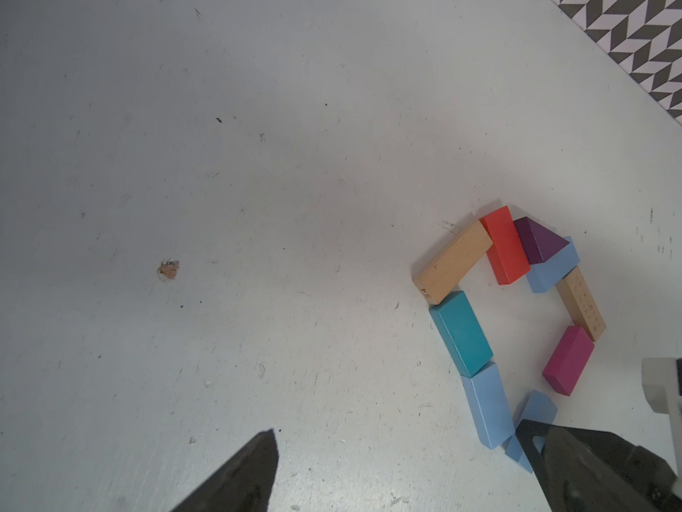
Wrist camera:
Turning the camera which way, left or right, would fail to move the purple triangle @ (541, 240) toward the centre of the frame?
left

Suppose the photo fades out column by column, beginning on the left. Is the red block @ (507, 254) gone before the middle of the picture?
no

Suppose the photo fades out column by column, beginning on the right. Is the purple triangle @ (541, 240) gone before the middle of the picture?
yes

